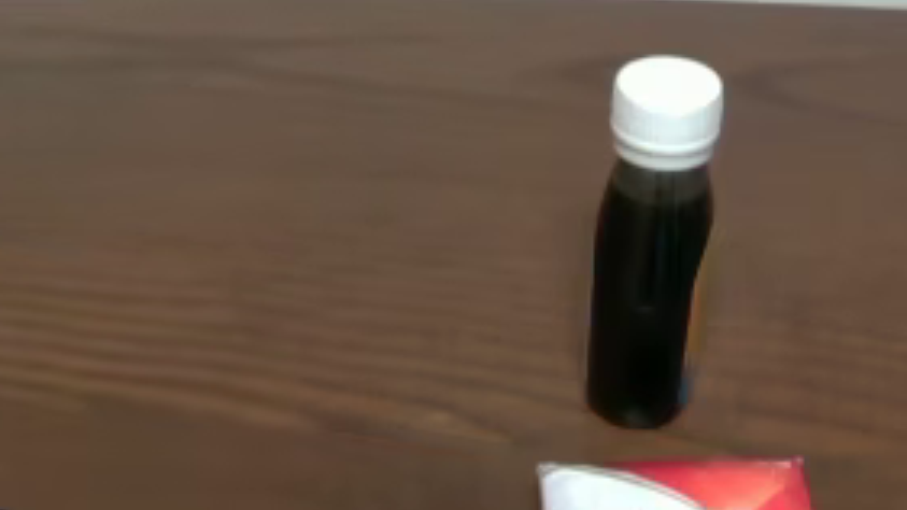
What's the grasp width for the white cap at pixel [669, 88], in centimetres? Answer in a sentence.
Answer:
From the image, the width of the white cap at pixel [669, 88] is estimated at 2.9 centimetres.
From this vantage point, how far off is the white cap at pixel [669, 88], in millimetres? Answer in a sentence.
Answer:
From the lens, the white cap at pixel [669, 88] is about 281 millimetres away.
